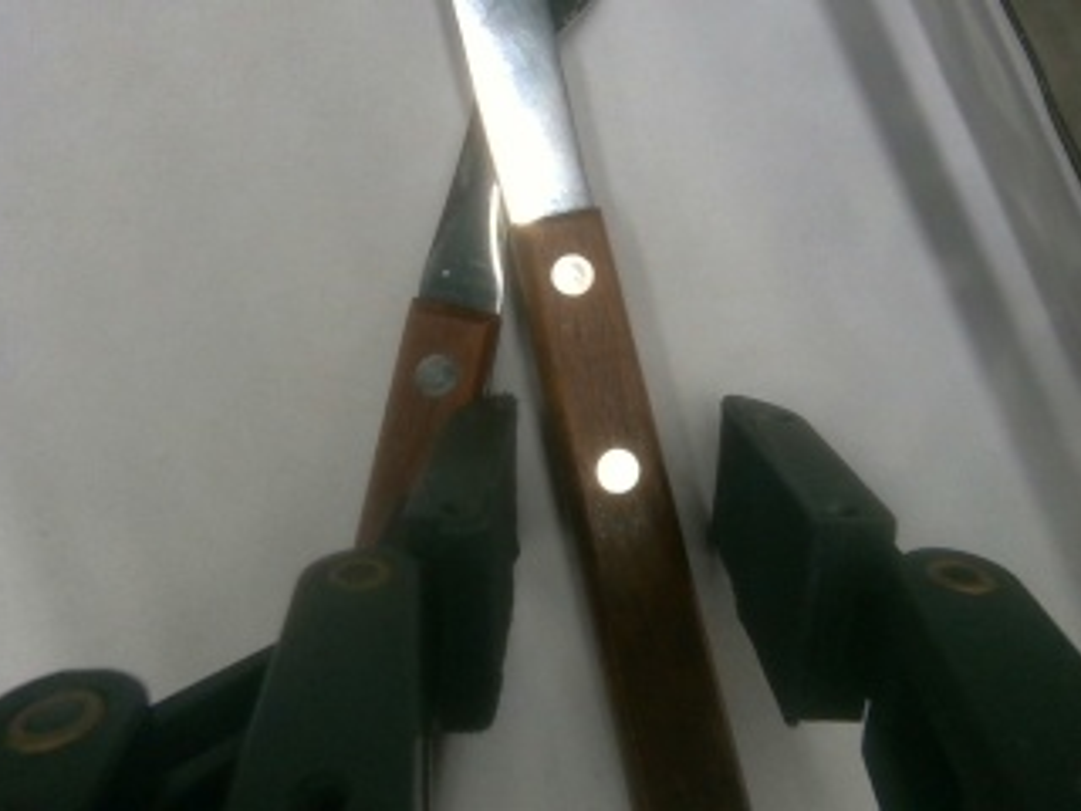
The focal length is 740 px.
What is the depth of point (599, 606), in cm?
10.0
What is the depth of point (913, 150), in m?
0.113
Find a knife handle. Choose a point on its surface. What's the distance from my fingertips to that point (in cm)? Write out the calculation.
Where the fingertips would meet: pixel (611, 448), depth ~ 11.2 cm
Knife handle: pixel (680, 758), depth ~ 9.8 cm
Forward = object depth - fingertip depth = 9.8 - 11.2 = -1.4 cm
Right of the fingertips ~ 0.8 cm
Down from the fingertips ~ 4.1 cm
Straight-line distance = sqrt(forward**2 + right**2 + down**2) = sqrt((-1.4)**2 + 0.8**2 + 4.1**2) = 4.4 cm
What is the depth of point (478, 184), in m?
0.108
